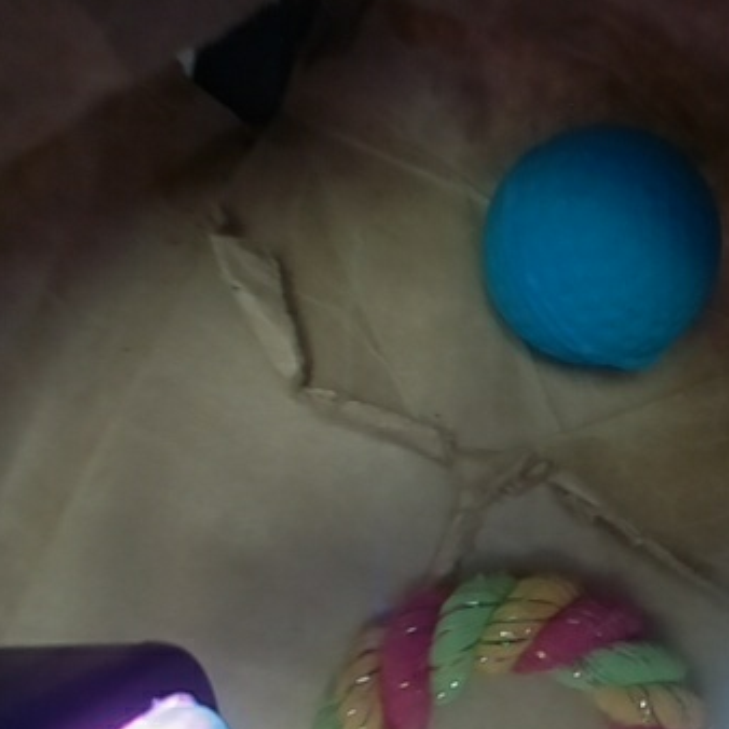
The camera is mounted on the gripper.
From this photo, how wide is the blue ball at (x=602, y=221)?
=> Approximately 3.9cm
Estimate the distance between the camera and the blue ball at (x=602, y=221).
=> Approximately 11.1cm
